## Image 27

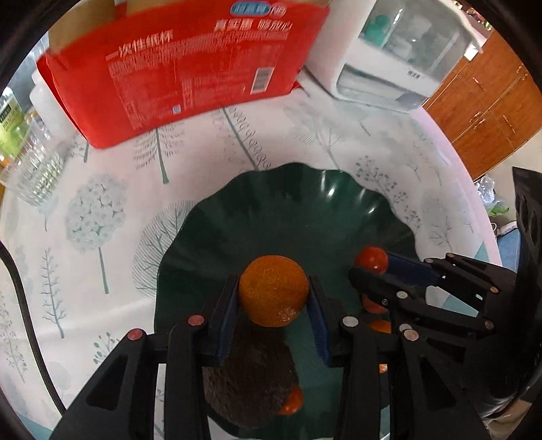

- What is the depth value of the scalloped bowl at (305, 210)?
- Approx. 6.9 inches.
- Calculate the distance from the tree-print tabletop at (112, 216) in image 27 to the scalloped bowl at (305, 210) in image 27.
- Approx. 7.0 inches.
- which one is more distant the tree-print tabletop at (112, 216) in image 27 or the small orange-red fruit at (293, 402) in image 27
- The tree-print tabletop.
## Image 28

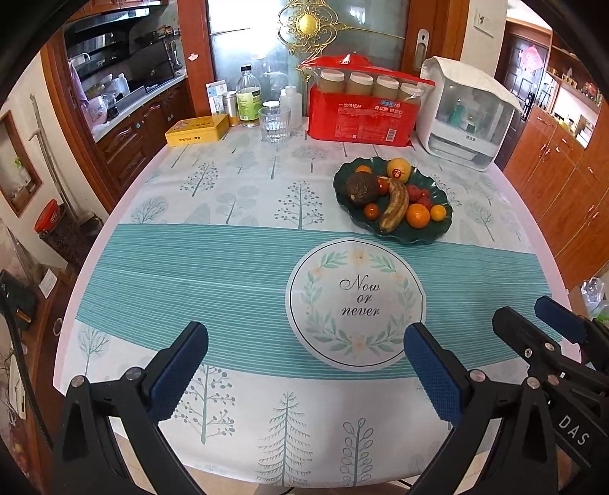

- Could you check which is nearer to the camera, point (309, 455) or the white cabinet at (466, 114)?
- Point (309, 455).
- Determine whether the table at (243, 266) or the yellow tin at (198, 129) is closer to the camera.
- The table.
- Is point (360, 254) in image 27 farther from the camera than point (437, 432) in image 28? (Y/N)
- N.
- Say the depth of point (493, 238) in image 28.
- Approx. 15.2 inches.
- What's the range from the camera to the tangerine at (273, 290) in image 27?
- Approx. 3.8 inches.
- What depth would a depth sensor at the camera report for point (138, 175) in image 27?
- Approx. 6.7 inches.
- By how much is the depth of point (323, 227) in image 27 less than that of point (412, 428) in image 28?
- 1.3 inches.
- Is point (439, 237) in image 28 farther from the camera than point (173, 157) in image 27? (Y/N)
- Y.
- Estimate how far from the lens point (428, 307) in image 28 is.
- Approx. 12.0 inches.
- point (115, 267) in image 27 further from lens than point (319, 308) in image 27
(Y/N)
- Y.
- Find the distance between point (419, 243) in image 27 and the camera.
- Approx. 8.2 inches.
